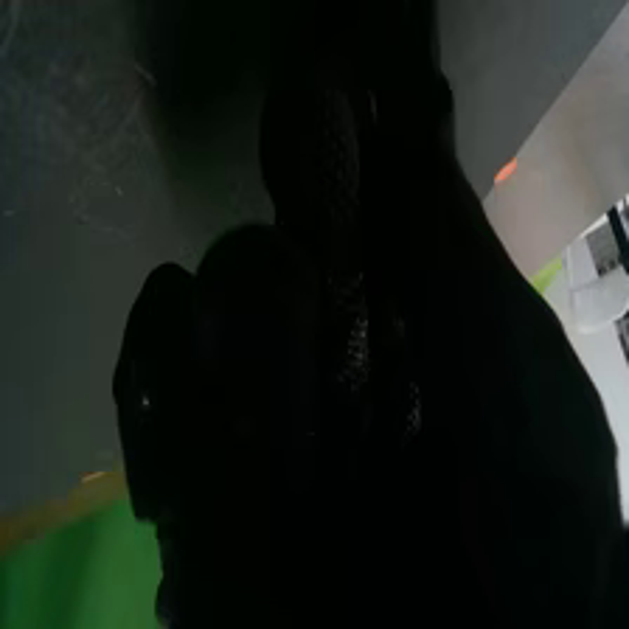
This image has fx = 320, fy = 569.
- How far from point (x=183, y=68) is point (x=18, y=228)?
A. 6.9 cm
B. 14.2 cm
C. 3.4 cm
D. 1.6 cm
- A
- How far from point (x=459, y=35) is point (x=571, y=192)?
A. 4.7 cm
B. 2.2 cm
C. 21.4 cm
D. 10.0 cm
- C
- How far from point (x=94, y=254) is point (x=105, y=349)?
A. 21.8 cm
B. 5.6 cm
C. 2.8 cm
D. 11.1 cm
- B
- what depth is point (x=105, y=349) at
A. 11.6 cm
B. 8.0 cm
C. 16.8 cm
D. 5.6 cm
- C
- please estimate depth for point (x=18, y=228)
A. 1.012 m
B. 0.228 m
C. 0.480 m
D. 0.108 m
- D
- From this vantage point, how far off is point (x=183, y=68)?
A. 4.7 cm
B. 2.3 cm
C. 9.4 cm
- C
